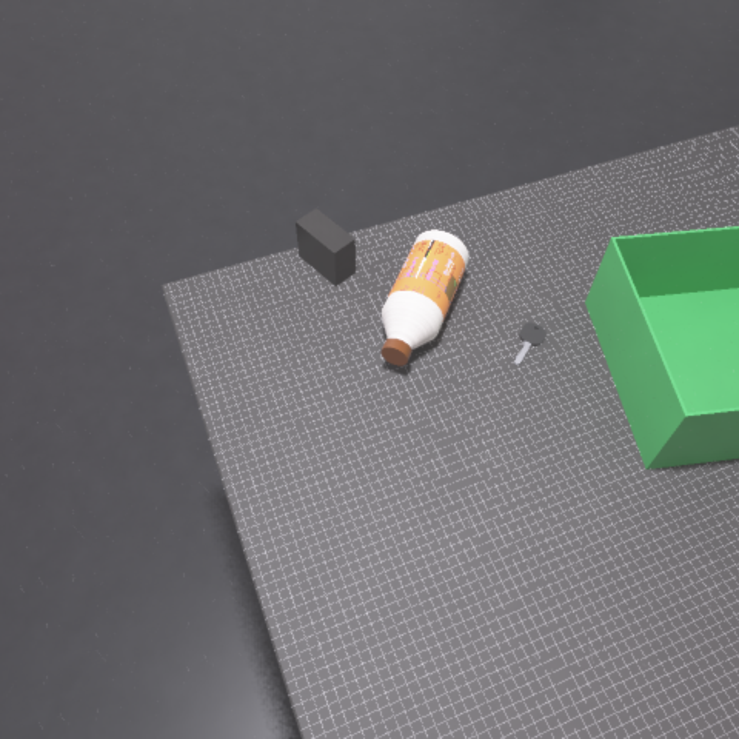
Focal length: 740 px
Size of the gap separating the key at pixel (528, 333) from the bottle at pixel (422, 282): 8.5 centimetres
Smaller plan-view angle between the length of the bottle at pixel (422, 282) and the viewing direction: 21°
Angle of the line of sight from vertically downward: 33°
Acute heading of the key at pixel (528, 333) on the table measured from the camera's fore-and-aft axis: 30°
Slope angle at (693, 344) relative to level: 0°
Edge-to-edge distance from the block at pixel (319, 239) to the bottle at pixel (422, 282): 5.8 centimetres
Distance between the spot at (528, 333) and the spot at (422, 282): 14.0 centimetres
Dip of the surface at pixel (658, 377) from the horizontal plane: 90°
